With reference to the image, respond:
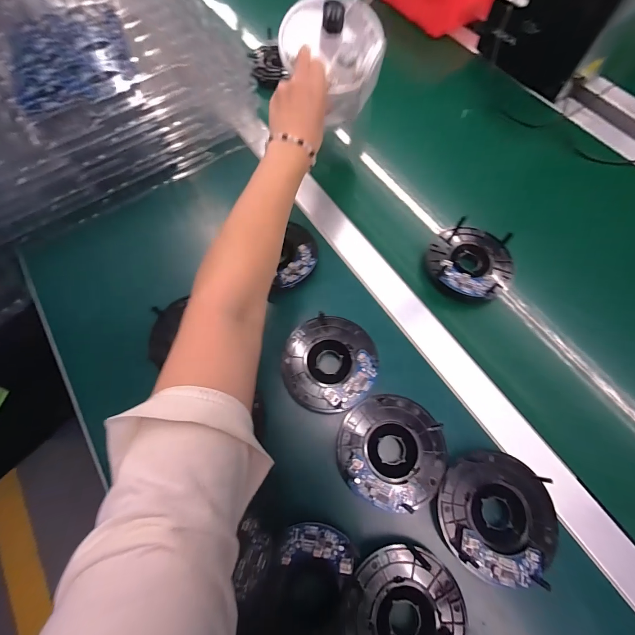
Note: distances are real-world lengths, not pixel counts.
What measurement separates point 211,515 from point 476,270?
1.198ft

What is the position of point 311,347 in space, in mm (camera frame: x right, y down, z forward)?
(-6, 33, 337)

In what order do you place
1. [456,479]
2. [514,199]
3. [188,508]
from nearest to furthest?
[188,508] → [456,479] → [514,199]

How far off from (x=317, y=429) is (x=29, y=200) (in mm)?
436

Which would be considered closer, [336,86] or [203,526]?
[203,526]

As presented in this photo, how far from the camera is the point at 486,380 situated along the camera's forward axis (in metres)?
0.342

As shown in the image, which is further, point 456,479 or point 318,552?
point 456,479

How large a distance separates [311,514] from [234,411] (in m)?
0.174

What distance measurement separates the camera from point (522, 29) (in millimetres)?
472

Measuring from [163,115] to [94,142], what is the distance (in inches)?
3.65

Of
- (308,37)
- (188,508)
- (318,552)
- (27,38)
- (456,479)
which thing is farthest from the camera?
(27,38)

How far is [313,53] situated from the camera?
356 millimetres

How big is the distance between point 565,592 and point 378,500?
0.203m

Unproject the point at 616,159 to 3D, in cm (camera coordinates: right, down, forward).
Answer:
(44.9, -23.7, 46.0)

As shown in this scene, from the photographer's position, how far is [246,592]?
0.249 m

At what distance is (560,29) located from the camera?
0.437 metres

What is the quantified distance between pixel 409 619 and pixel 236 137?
0.612m

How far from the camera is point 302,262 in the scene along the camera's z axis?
36.8cm

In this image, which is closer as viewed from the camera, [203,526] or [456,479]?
[203,526]

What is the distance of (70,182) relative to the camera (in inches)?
14.96

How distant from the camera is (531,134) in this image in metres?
0.534

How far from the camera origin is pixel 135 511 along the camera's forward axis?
0.442ft

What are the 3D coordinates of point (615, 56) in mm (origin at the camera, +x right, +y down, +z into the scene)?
(879, -769, 906)
